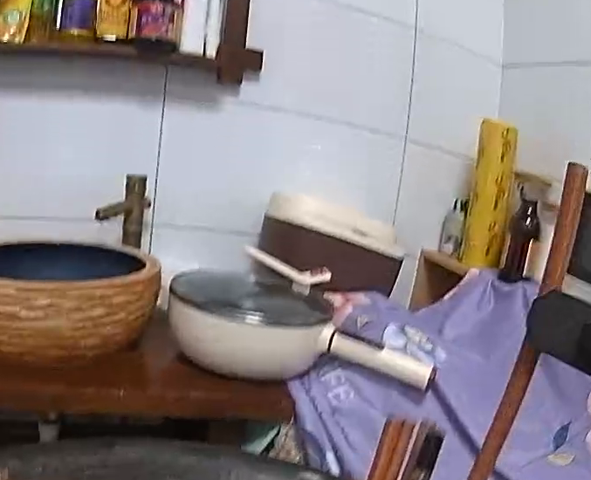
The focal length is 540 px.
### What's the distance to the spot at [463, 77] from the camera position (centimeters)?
138 cm or so.

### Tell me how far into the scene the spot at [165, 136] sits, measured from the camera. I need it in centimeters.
Its depth is about 114 cm.

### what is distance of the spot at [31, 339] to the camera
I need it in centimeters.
The spot at [31, 339] sits about 71 cm away.

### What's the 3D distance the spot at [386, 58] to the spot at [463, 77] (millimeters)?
Best guess: 239 mm.

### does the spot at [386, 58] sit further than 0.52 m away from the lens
Yes

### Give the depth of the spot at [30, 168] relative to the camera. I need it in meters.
It's 1.05 m away.

